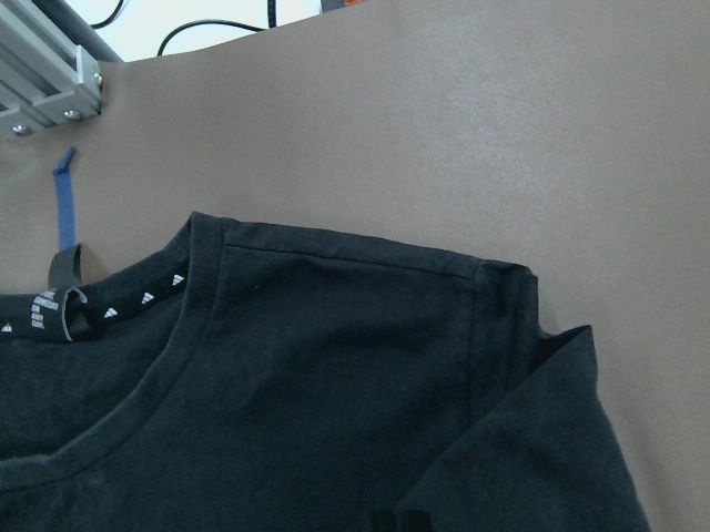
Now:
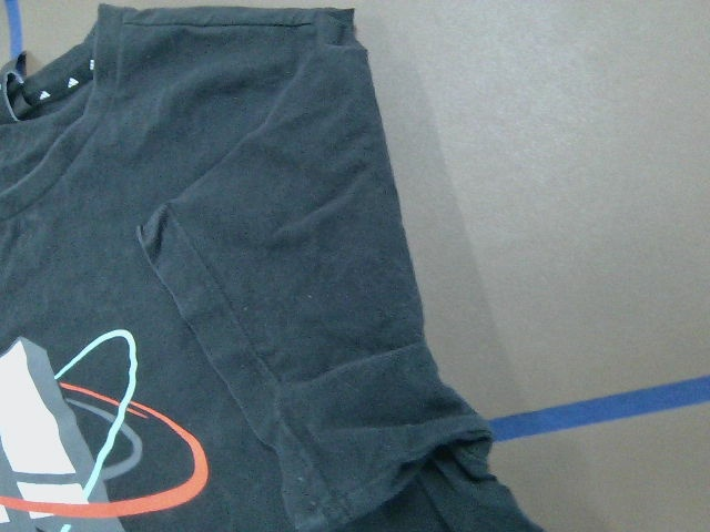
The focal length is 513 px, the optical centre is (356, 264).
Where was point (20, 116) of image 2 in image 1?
[76, 336]
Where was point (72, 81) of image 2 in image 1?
[147, 296]
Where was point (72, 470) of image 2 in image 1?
out of view
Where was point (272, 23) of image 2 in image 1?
[414, 267]
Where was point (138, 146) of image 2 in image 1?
[242, 403]
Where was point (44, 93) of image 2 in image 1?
[111, 311]
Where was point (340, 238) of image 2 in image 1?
out of view
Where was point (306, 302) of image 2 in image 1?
out of view
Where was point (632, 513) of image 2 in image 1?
out of view
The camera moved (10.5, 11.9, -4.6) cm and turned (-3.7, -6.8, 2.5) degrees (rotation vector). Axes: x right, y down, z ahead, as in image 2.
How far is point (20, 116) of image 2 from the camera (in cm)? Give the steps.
Match in image 1: (76, 336)
Lens distortion: small
Corrected for the turn = (76, 336) rotated by (3.7, 6.8, -2.5) degrees = (155, 310)
Parallax in y = 310 - 116 = 194 px
Pixels from centre = 310 - 264 = 46 px
Depth = (focal length * move down - pixels from centre * move ahead) / parallax = (513 * 11.9 - 46 * (-4.6)) / 194 = (6104.7 - (-211.6)) / 194 = 6316.3 / 194 = 32.6 cm
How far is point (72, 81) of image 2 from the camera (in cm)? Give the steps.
Match in image 1: (147, 296)
Lens distortion: small
Corrected for the turn = (147, 296) rotated by (3.7, 6.8, -2.5) degrees = (216, 270)
Parallax in y = 270 - 81 = 189 px
Pixels from centre = 270 - 264 = 6 px
Depth = (focal length * move down - pixels from centre * move ahead) / parallax = (513 * 11.9 - 6 * (-4.6)) / 189 = (6104.7 - (-27.6)) / 189 = 6132.3 / 189 = 32.4 cm
